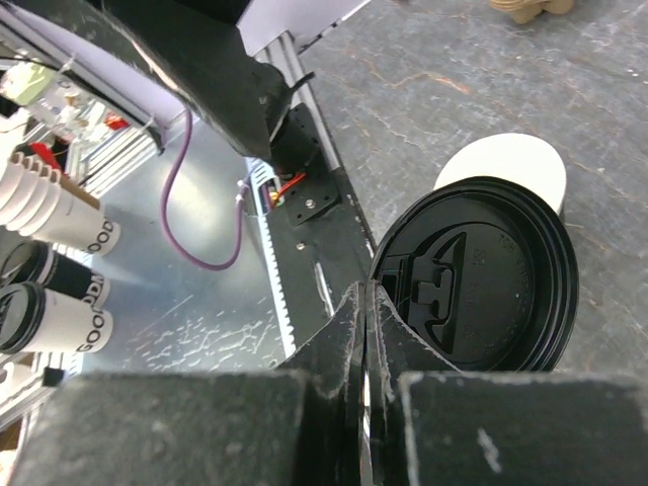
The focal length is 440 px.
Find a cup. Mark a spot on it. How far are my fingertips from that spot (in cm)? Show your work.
Where the fingertips would meet: at (366, 293), depth ≈ 15.0 cm
Cup: at (37, 321), depth ≈ 51.5 cm
Ahead = object depth - fingertip depth = 51.5 - 15.0 = 36.5 cm
Right of the fingertips ≈ -39.5 cm
Down from the fingertips ≈ 7.5 cm
Total distance = sqrt(ahead^2 + right^2 + down^2) = sqrt(36.5^2 + (-39.5)^2 + 7.5^2) = 54.3 cm
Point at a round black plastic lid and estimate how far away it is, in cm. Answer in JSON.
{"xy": [25, 258], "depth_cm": 57.4}
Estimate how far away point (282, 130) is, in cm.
51.0
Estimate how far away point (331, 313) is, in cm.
44.4
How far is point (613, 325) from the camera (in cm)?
32.2
